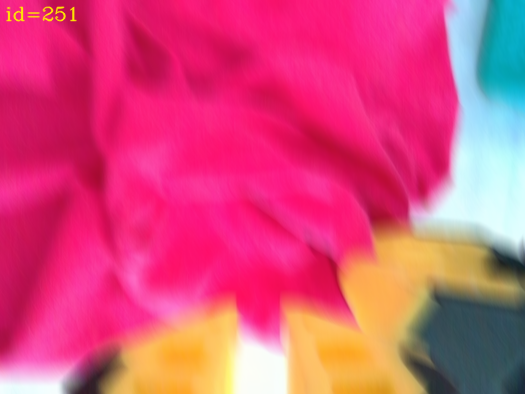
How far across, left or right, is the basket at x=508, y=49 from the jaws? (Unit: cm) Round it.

right by 23 centimeters

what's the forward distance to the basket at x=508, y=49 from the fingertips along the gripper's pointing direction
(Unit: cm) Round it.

approximately 25 centimeters

